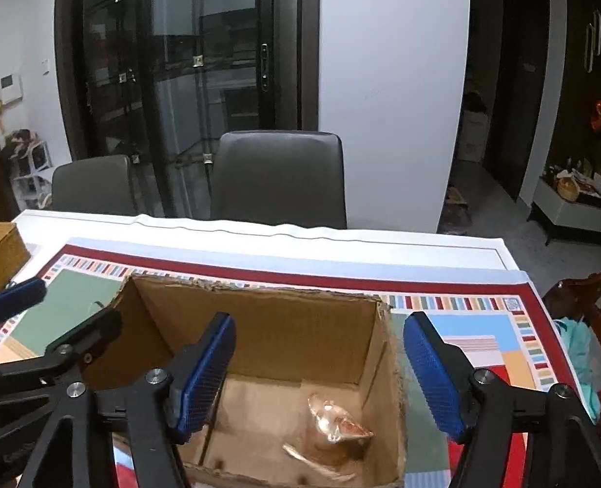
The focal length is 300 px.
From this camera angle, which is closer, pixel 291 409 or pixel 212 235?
pixel 291 409

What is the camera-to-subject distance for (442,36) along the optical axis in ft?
2.816

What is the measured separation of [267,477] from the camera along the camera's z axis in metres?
0.224

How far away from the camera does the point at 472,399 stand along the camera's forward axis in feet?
0.225

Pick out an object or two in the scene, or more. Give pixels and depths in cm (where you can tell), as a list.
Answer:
- gold biscuit packet (333, 432)
- open cardboard box (267, 318): 25.3 cm

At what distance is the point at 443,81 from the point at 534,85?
5.674ft

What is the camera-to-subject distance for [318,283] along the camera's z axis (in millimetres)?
460

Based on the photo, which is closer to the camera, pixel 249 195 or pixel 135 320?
pixel 135 320

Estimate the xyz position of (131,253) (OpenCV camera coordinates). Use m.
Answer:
(-0.335, 0.020, 0.531)

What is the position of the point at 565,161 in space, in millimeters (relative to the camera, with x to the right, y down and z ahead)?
(2040, -623, 1584)

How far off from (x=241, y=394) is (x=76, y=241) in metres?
0.564

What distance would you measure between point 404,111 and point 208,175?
105.1 centimetres

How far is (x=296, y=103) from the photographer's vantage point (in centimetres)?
122.1

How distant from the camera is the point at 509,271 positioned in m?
0.453

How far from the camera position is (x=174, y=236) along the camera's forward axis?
577mm

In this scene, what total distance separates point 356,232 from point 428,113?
2.677 feet

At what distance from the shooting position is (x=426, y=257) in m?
0.501

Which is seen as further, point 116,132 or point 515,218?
point 515,218
